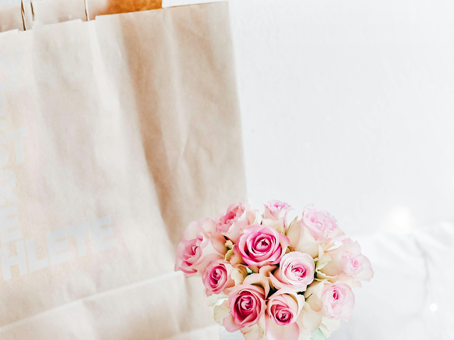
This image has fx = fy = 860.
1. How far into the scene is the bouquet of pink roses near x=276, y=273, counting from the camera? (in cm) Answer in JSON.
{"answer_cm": 100.5}
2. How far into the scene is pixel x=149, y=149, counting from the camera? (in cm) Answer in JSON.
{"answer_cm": 109.2}
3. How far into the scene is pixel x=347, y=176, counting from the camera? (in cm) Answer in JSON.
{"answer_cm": 146.7}
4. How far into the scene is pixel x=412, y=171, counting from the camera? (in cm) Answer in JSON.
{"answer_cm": 152.8}
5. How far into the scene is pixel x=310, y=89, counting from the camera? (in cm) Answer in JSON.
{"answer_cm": 139.7}
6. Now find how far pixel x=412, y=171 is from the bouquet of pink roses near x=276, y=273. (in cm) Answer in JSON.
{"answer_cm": 61.2}
